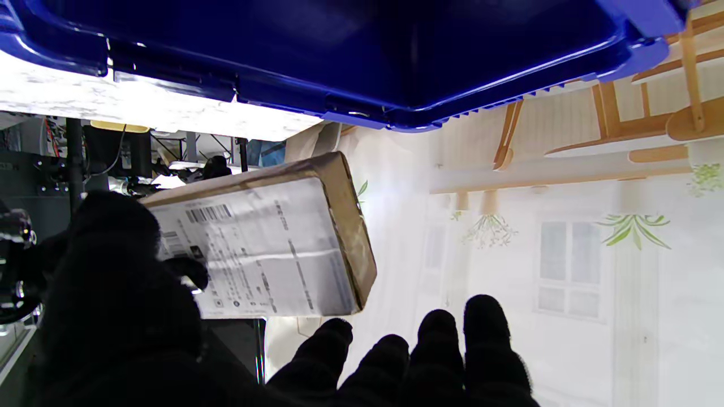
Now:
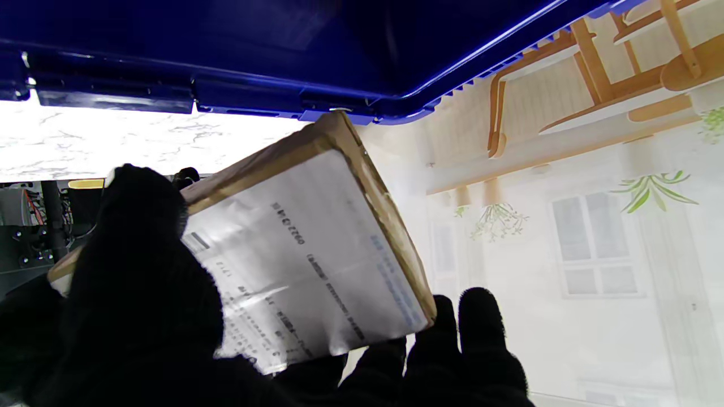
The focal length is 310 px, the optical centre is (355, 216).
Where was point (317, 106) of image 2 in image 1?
[338, 108]
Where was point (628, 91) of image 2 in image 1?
[634, 131]
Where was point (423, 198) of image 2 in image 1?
[425, 196]
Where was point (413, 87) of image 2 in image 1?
[425, 104]
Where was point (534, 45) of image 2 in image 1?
[532, 92]
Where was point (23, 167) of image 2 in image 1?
[56, 103]
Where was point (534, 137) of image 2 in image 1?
[538, 158]
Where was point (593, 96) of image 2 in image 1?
[601, 130]
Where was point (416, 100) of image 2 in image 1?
[426, 115]
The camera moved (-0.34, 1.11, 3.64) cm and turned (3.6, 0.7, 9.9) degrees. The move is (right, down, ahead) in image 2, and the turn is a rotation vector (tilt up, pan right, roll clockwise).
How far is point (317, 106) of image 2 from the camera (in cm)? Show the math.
Same point in image 1: (338, 108)
Lens distortion: small
With the camera's turn undone = (338, 108) rotated by (-3.6, -0.7, -9.9) degrees = (318, 134)
Shift in y = 134 - 106 = 28 px
Pixels from centre = 134 - 216 = -82 px
Depth = (focal length · move down - pixels from centre · move ahead) / shift = (310 · 1.11 - (-82) · 3.64) / 28 = (344.1 - (-298.48)) / 28 = 642.58 / 28 = 22.9 cm
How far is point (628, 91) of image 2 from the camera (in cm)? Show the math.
Same point in image 1: (634, 131)
Lens distortion: small
With the camera's turn undone = (634, 131) rotated by (-3.6, -0.7, -9.9) degrees = (605, 108)
Shift in x = 605 - 628 = -23 px
Pixels from centre = 605 - 355 = 250 px
Depth = (focal length · move right - pixels from centre · move ahead) / shift = (310 · (-0.34) - 250 · 3.64) / (-23) = (-105.4 - 910) / (-23) = -1015.4 / (-23) = 44.1 cm
